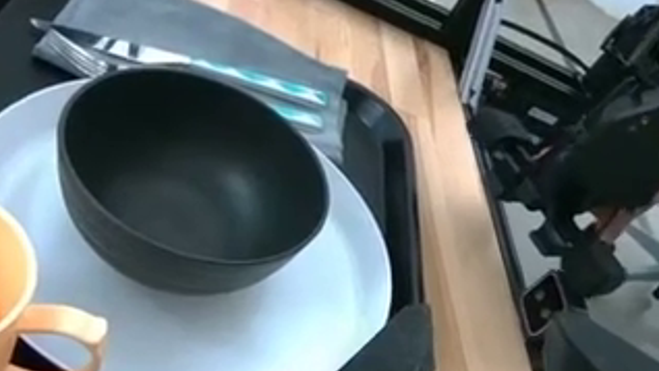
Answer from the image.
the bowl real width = 14.9 cm.
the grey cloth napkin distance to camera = 53.4 cm.
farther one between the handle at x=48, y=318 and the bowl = The bowl.
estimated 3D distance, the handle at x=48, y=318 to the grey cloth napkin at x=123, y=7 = 33.8 cm.
